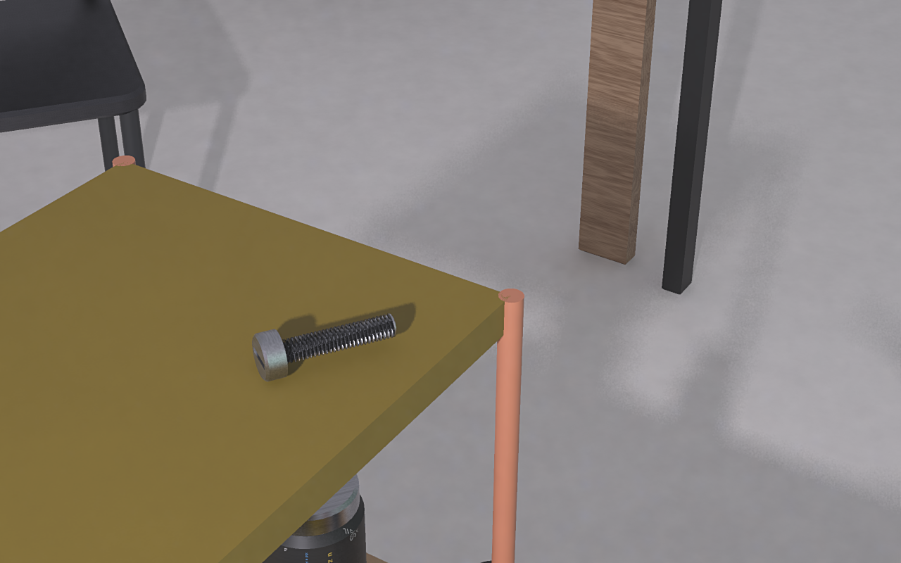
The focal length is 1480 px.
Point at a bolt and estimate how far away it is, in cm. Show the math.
Pixel: (315, 343)
Endpoints: (254, 359), (395, 324)
Size in pixels = sqrt((395 - 254)^2 + (359 - 324)^2) = 145 px
Actual size: about 5.6 cm
Distance from the camera = focal length * actual size / size in pixels = 1480 * 5.6 / 145 = 57.2 cm
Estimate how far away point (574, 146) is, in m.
2.941
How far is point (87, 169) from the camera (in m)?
2.854
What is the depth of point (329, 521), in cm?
80.8
